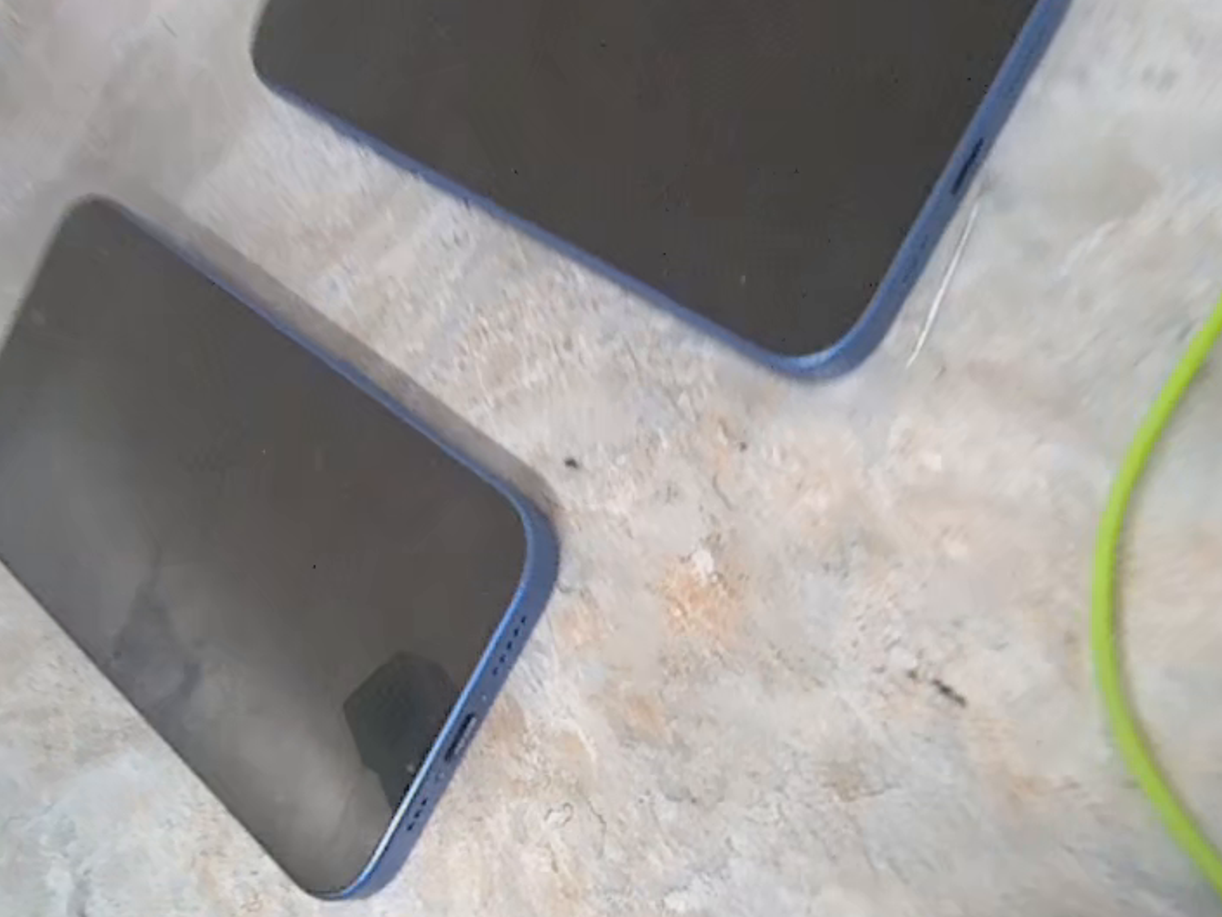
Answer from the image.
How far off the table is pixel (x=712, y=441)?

0.0 cm

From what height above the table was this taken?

15.4 cm

